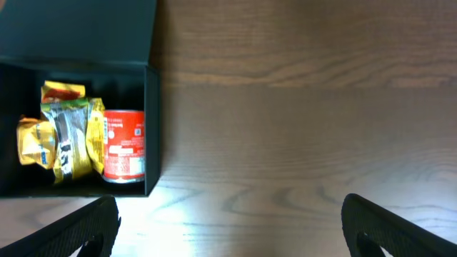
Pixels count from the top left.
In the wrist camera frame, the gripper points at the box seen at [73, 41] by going up.
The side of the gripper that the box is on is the left.
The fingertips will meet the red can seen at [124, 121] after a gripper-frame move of 6 inches left, 2 inches down and 9 inches forward.
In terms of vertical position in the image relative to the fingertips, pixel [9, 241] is further down.
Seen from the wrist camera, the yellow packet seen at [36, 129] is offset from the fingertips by 10 inches left.
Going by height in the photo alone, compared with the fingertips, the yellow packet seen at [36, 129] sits higher.
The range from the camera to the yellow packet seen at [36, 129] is 12 inches.
